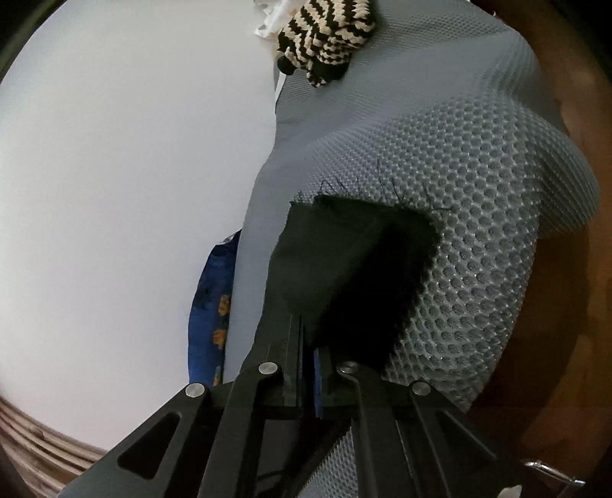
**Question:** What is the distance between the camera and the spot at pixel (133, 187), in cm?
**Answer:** 50.0 cm

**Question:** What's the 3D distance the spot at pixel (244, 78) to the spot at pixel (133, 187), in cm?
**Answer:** 43.8 cm

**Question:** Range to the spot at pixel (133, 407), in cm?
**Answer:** 65.5 cm

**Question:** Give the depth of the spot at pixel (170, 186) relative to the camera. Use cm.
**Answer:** 54.1 cm

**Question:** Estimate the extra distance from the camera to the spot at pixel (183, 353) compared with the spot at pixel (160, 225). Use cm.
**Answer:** 12.3 cm

